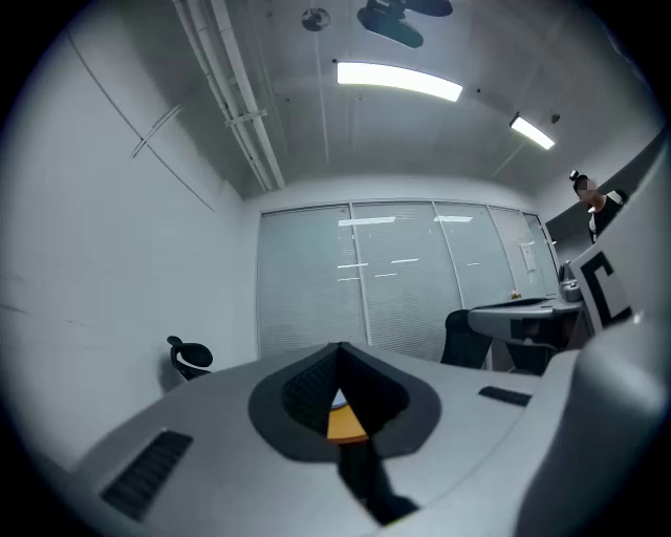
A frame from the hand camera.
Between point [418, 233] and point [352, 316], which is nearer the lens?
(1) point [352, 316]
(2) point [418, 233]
(1)
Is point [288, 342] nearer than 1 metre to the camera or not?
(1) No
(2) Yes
(1)
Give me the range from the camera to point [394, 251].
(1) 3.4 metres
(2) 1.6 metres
(2)
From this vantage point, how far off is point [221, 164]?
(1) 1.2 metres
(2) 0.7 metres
(1)
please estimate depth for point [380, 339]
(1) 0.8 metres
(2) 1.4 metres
(2)
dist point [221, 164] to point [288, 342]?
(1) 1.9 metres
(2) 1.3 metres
(1)
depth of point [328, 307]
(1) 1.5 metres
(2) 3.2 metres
(1)
